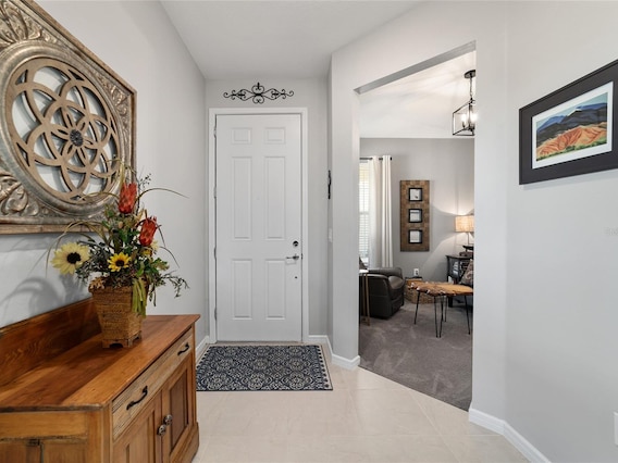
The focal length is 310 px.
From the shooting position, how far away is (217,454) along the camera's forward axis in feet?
5.40

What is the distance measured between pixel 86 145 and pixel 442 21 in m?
2.24

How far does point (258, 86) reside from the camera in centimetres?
322

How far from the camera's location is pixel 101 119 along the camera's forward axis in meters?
1.42

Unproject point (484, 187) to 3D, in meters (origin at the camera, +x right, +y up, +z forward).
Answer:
(1.05, 0.27, 1.91)

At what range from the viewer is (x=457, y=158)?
5509 mm

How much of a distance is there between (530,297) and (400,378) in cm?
126

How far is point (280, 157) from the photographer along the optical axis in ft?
10.5

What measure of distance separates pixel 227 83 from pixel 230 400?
298 cm

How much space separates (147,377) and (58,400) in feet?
0.98

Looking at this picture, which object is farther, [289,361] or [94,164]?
[289,361]

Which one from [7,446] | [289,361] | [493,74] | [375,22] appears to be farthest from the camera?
[289,361]

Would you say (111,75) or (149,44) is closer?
(111,75)

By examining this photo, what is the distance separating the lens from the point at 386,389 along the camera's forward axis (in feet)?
7.70

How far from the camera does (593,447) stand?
1.36 metres

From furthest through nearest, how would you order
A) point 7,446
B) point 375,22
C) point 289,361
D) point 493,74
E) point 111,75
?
point 289,361 → point 375,22 → point 493,74 → point 111,75 → point 7,446

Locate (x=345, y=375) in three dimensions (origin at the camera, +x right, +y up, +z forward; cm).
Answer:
(30, -119, 256)

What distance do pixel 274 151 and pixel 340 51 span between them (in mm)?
1090

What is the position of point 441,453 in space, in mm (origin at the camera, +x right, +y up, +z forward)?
(707, -1196, 1695)

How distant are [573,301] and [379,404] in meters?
1.33

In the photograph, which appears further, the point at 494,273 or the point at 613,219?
the point at 494,273

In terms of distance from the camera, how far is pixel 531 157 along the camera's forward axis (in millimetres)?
1637

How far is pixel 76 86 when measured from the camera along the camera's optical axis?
126 centimetres
